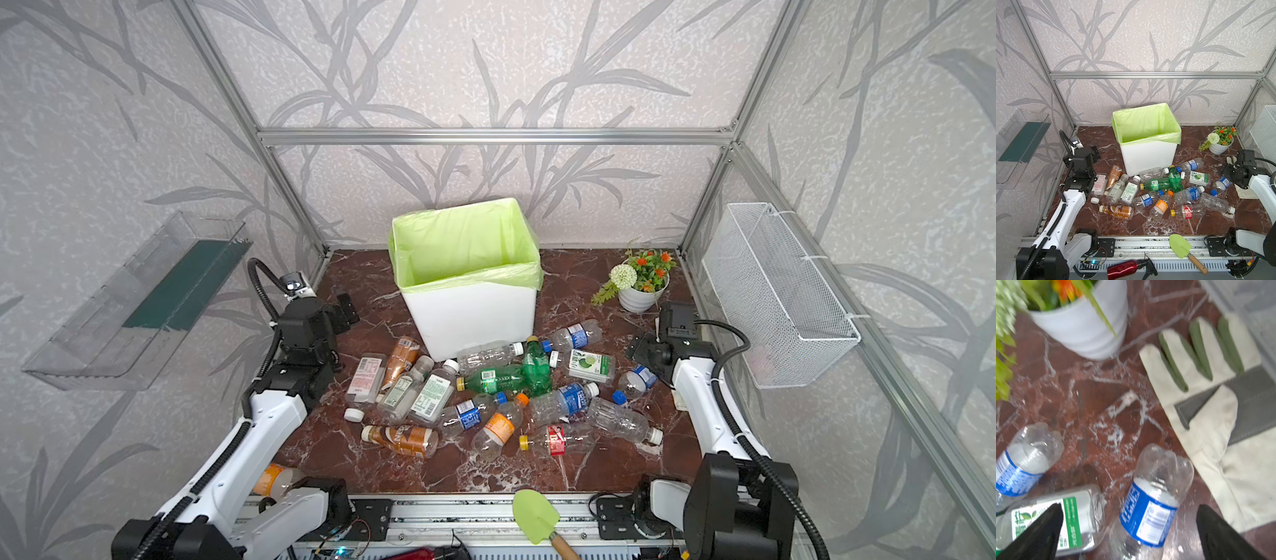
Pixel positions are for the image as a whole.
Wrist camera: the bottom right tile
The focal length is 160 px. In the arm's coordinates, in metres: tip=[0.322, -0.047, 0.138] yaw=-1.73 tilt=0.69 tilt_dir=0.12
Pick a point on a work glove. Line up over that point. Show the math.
Work glove: at (1260, 473)
Going straight down, the gripper lands at: (1140, 487)
Error right in the image ≈ 0.138 m
Error up in the image ≈ 0.009 m
Image right, in the arm's axes = (cos(yaw), sin(yaw)) = (cos(-1.73), sin(-1.73)) = (-0.159, -0.987)
Image up, in the arm's axes = (-sin(yaw), cos(yaw)) = (0.987, -0.159)
Move = error right * image right + error up * image up = 0.138 * (-0.159, -0.987) + 0.009 * (0.987, -0.159) = (-0.013, -0.138) m
New position = tip + move = (0.322, -0.047) + (-0.013, -0.138) = (0.309, -0.185) m
Distance to move = sqrt((-0.013)^2 + (-0.138)^2) = 0.139 m
Lined up before the move (within 0.02 m)? 0.139 >= 0.02, so no
